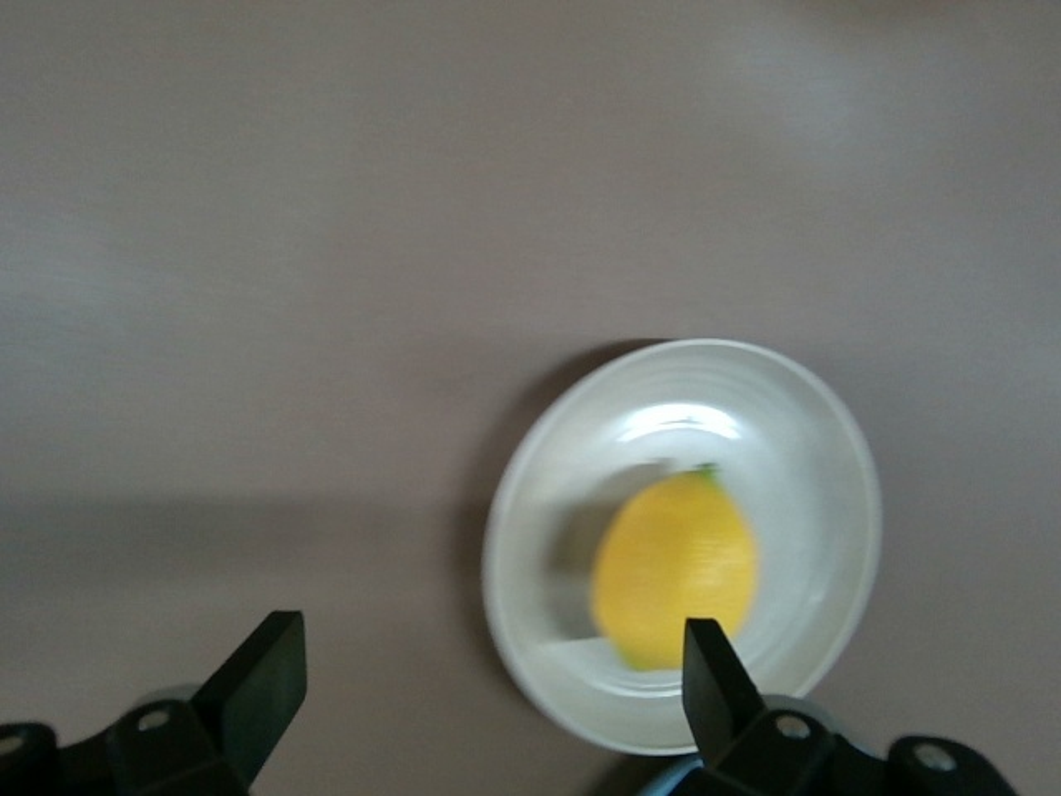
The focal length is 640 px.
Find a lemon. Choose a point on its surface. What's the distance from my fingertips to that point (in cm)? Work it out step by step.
Where the fingertips would meet: at (495, 648), depth ≈ 16.4 cm
Lemon: at (675, 554), depth ≈ 25.4 cm
Ahead = object depth − fingertip depth = 25.4 − 16.4 = 9.0 cm
Right of the fingertips ≈ 6.6 cm
Down from the fingertips ≈ -0.3 cm
Total distance = √(ahead² + right² + down²) = √(9.0² + 6.6² + (-0.3)²) = 11.2 cm
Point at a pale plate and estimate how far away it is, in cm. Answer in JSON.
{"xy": [672, 407], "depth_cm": 29.5}
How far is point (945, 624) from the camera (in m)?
0.366
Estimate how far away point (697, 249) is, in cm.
30.4
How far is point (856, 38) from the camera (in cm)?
31.4
